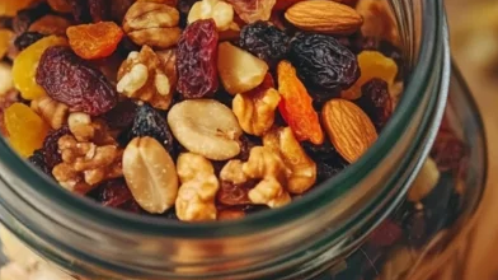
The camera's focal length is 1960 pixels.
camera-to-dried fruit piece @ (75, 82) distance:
405 mm.
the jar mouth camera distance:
368 mm.
